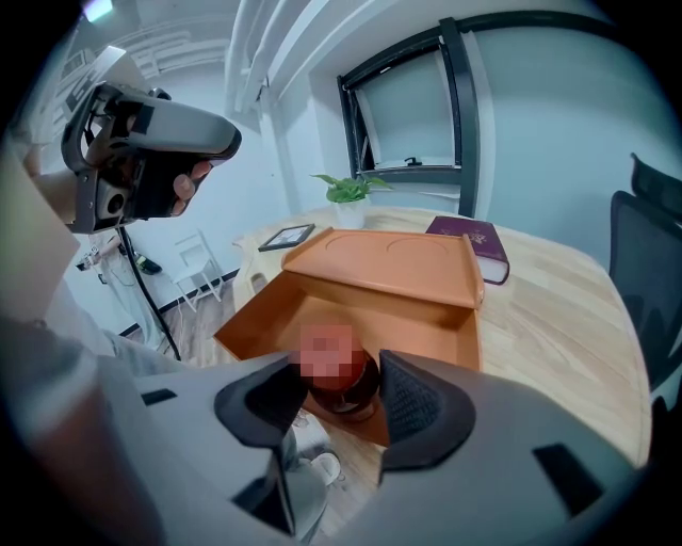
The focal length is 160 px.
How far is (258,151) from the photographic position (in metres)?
1.53

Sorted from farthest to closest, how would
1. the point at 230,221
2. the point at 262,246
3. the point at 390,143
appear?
1. the point at 230,221
2. the point at 390,143
3. the point at 262,246

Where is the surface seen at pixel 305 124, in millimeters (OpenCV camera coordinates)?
(-315, -1247, 1054)

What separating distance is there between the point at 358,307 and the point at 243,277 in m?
0.32

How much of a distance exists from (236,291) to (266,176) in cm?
196.8

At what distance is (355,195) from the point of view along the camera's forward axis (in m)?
0.45

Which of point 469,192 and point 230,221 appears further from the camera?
point 230,221

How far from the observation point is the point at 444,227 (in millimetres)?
325

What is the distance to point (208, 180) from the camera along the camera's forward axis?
138.1 centimetres

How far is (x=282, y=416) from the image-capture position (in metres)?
0.06

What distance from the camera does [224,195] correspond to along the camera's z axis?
5.062 ft

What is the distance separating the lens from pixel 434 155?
34.23 inches

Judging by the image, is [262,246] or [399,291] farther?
[262,246]

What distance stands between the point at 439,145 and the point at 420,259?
1.16 meters

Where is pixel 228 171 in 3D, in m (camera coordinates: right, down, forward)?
(-1.330, -1.180, 1.461)

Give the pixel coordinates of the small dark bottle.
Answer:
(344,385)

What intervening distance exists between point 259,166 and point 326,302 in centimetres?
213.9

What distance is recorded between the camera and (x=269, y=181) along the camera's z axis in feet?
5.70
